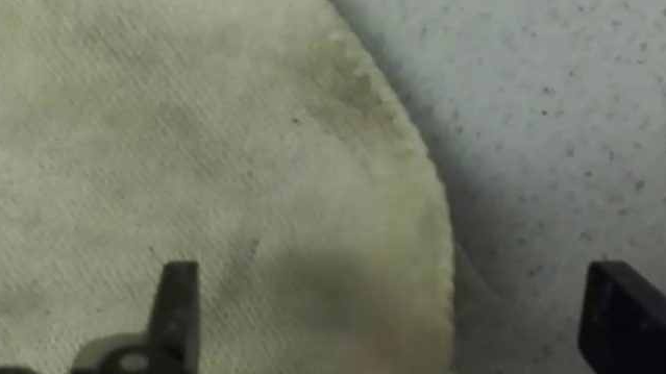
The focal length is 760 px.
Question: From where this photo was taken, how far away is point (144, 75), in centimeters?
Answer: about 18.3 cm

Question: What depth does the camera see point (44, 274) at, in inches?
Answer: about 7.5 in

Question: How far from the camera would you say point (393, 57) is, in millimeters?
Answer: about 189 mm

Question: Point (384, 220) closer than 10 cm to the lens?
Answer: no

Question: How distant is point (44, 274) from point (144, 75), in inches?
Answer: about 2.3 in

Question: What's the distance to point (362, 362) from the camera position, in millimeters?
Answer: about 205 mm

